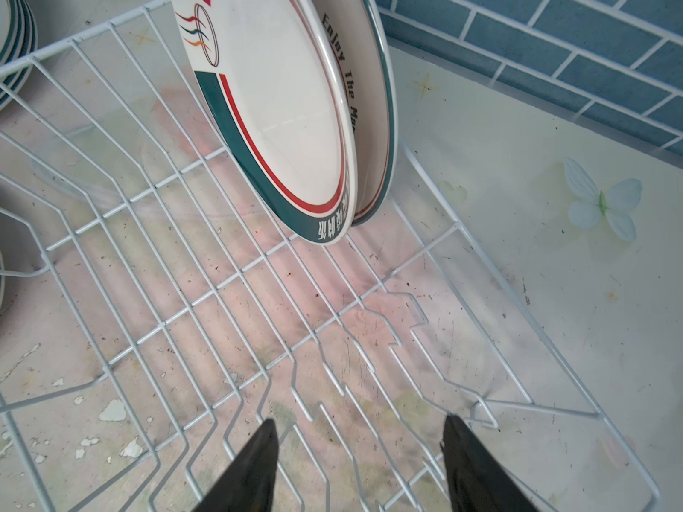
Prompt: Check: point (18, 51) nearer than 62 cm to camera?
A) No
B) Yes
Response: B

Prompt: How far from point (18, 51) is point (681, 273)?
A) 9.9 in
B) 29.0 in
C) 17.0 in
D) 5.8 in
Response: B

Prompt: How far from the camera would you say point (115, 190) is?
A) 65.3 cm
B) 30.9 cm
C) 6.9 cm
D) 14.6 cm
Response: B

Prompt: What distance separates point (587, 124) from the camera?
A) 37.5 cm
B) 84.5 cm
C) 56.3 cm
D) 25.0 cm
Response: A

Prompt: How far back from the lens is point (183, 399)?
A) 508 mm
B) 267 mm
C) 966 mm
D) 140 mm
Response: B

